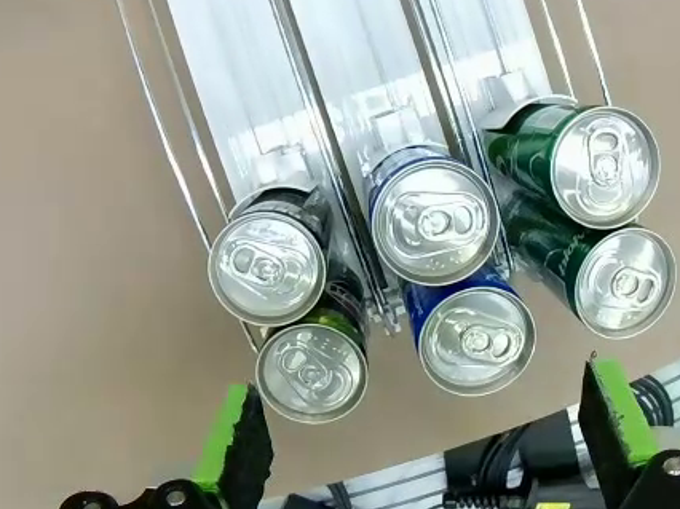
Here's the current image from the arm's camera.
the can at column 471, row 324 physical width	5.0 centimetres
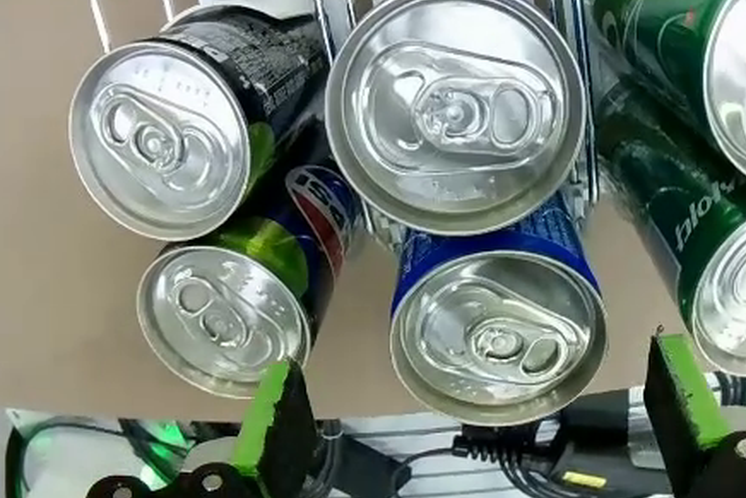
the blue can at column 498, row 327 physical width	4.9 centimetres
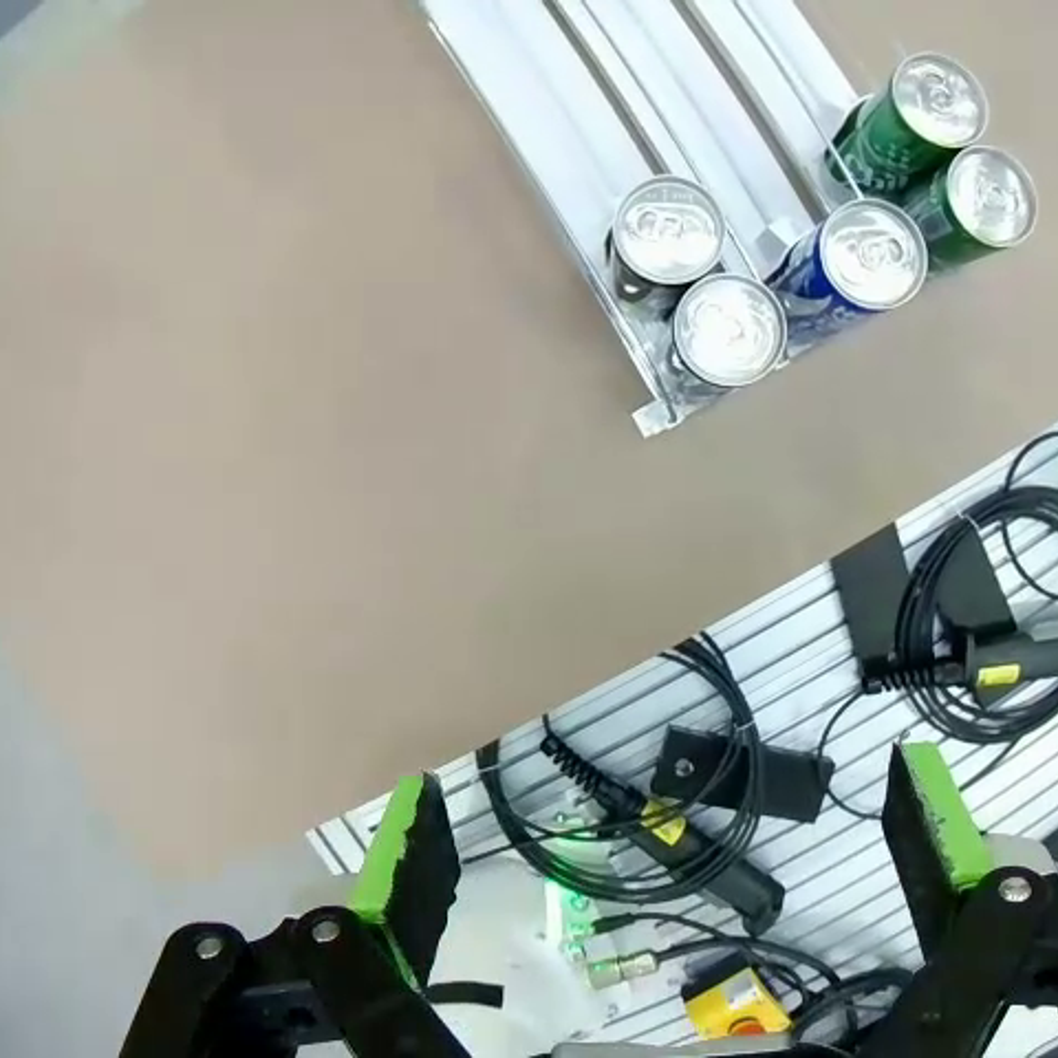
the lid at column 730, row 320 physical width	5.0 centimetres
